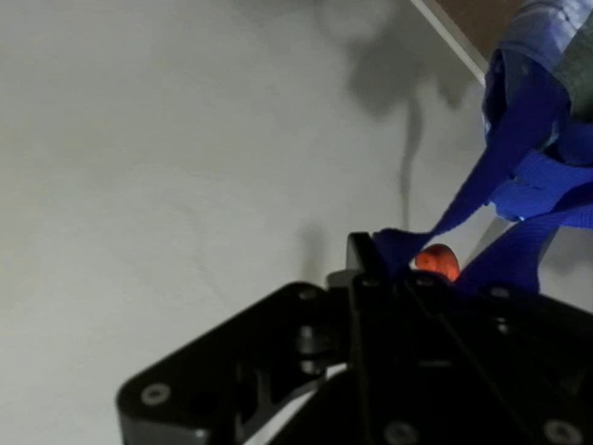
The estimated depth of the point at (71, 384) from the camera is 19.1 inches.
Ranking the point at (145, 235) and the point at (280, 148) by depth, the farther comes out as the point at (280, 148).
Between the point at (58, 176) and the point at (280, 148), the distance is 13.6 inches.
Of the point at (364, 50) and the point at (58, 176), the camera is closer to the point at (58, 176).
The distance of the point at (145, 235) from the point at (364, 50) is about 26.4 inches.
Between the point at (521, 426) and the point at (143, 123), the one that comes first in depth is the point at (521, 426).
